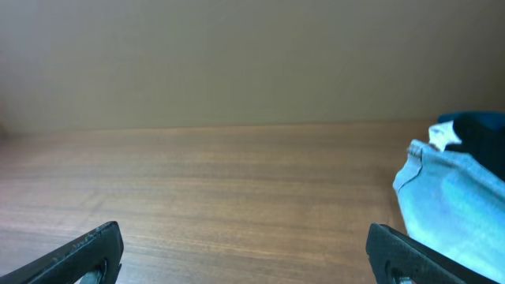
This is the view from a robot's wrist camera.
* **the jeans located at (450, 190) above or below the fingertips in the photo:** Above.
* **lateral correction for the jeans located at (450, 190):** Right.
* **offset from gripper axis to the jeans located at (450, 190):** Right by 0.211 m, down by 0.088 m.
